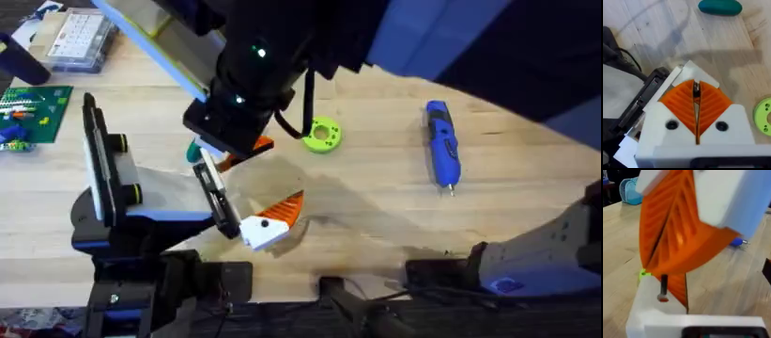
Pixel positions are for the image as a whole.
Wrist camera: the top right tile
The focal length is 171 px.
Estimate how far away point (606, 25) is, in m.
0.41
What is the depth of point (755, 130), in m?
0.40
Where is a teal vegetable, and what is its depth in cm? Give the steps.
Pixel: (720, 7)
Endpoints: (698, 8), (742, 8)
Size in pixels = 742 - 698 = 44 px
Physical size: about 9.0 cm
Distance from the camera = focal length * physical size / size in pixels = 171 * 9.0 / 44 = 35.0 cm
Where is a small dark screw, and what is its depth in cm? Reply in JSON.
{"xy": [695, 90], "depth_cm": 16.1}
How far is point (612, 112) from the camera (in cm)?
21.6
